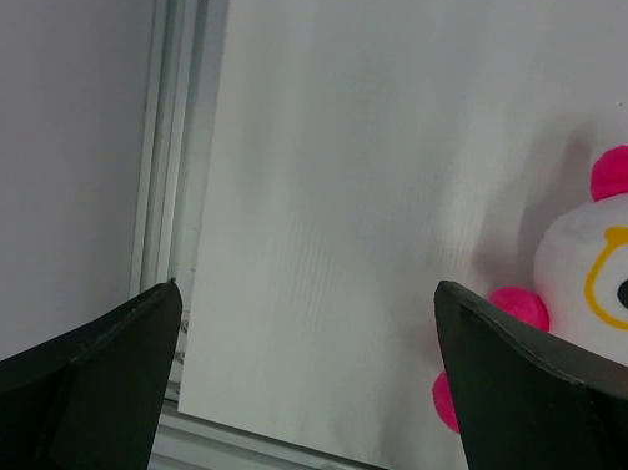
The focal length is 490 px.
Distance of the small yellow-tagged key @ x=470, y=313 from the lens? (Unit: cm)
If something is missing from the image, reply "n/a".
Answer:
n/a
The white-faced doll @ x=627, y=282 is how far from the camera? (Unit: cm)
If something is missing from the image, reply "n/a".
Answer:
Roughly 25.2 centimetres from the viewpoint.
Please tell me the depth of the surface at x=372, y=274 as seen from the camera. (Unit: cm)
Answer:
The camera is 36.0 centimetres from the surface at x=372, y=274.
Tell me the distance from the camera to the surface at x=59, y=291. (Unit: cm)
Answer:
Around 39.1 centimetres.
